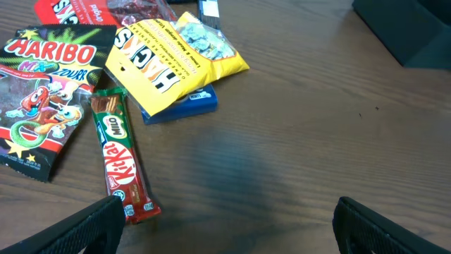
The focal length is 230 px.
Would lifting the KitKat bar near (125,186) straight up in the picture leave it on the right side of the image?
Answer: no
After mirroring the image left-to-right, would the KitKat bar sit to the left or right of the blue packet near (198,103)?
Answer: right
